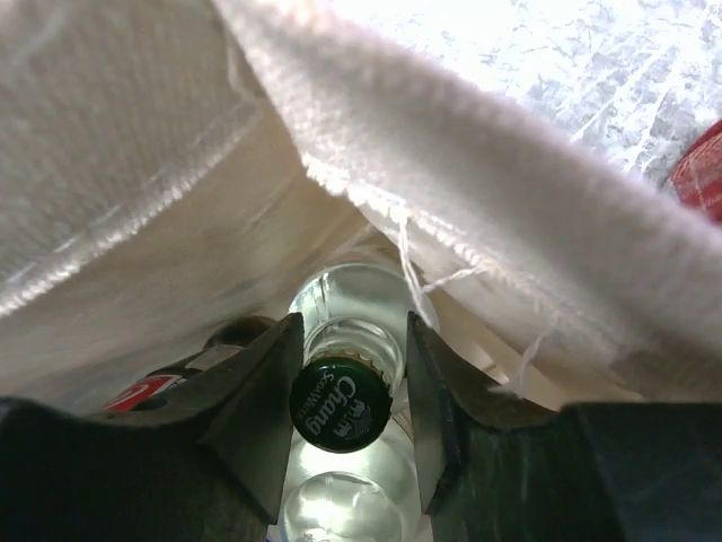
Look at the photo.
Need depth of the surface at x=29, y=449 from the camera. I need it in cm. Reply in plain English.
In this image, the depth of the surface at x=29, y=449 is roughly 3.6 centimetres.

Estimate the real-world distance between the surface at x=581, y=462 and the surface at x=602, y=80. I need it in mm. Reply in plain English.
The estimated distance from the surface at x=602, y=80 to the surface at x=581, y=462 is 284 millimetres.

